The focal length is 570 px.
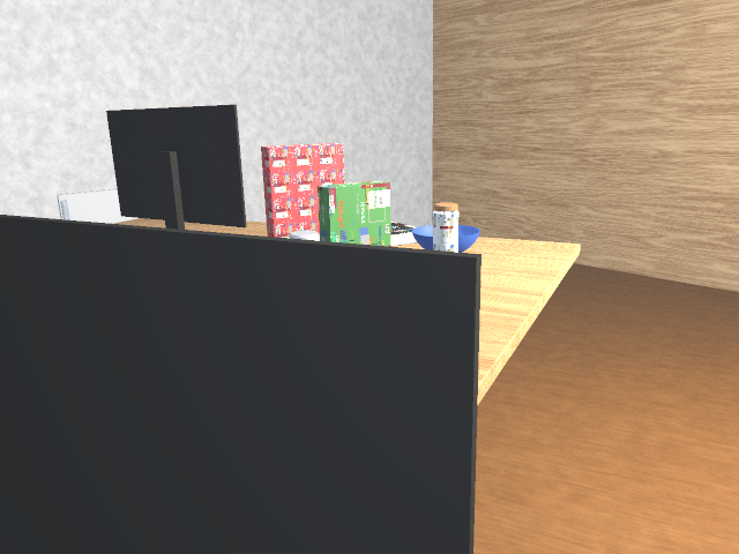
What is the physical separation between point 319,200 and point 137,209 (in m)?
0.832

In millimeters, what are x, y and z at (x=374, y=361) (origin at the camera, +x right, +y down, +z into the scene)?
(7, 116, 784)

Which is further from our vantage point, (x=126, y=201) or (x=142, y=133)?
(x=126, y=201)

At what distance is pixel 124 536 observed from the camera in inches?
46.15

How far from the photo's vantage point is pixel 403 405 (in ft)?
2.558

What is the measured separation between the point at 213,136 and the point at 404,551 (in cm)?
119.6

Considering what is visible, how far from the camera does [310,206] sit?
4.776 feet

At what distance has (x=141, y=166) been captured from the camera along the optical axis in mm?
1775

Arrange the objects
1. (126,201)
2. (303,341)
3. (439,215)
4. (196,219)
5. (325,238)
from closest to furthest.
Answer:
1. (303,341)
2. (325,238)
3. (439,215)
4. (196,219)
5. (126,201)

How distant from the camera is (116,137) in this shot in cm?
180.3

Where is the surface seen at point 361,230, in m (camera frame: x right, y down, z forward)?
(-0.017, -0.106, 1.302)

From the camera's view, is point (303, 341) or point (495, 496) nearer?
point (303, 341)

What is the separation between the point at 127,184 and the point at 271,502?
1262 mm

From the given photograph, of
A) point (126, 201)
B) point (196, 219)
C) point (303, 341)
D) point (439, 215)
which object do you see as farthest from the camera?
point (126, 201)

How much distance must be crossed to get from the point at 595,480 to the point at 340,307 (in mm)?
1478

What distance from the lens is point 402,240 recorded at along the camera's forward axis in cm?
167.9

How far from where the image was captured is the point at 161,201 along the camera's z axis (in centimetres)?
176.8

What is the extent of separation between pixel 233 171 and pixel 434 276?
103.0cm

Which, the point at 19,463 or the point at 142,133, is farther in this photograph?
the point at 142,133

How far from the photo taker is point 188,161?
1666mm

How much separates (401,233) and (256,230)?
0.564 metres

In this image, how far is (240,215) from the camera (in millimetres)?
1614

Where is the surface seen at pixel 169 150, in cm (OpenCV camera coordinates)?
(-59.2, -37.3, 169.7)
